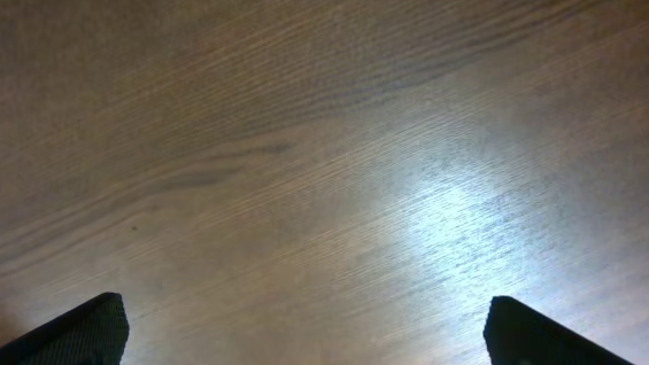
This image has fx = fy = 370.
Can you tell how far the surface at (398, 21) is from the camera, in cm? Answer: I'd estimate 22.5 centimeters.
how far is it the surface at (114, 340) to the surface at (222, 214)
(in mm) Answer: approx 167 millimeters
